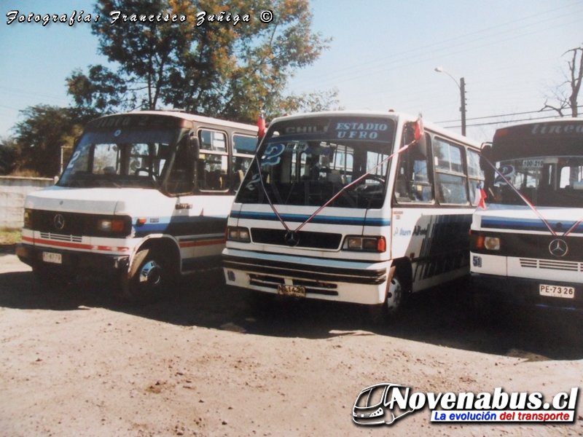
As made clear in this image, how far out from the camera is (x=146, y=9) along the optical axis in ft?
38.7

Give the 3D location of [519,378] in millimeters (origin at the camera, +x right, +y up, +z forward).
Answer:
(2037, -1431, 4883)

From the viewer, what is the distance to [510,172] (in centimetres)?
730

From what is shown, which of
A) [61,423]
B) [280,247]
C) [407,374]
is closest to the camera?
[61,423]

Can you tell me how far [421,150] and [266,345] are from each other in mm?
2895

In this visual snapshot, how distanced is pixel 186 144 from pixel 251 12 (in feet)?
20.6

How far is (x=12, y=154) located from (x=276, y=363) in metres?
43.7

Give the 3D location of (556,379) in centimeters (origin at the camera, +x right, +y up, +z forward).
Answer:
(237, -144, 488)

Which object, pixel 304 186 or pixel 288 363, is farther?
pixel 304 186

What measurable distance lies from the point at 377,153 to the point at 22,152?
42835 mm

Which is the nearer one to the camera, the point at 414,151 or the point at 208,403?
the point at 208,403

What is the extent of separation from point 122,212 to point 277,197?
6.39 feet

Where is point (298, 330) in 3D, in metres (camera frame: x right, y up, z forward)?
(0.08, -1.29, 6.32)

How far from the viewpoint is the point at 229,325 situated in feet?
21.2

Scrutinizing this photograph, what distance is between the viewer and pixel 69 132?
14031mm

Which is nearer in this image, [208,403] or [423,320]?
[208,403]

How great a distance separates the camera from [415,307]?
25.7 feet

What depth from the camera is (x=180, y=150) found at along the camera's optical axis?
7.74 metres

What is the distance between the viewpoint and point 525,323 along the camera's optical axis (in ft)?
22.5

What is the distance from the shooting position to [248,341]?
582 cm

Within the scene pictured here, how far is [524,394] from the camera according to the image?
177 inches

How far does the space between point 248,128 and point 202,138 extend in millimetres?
1214

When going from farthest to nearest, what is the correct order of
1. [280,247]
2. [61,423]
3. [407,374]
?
1. [280,247]
2. [407,374]
3. [61,423]
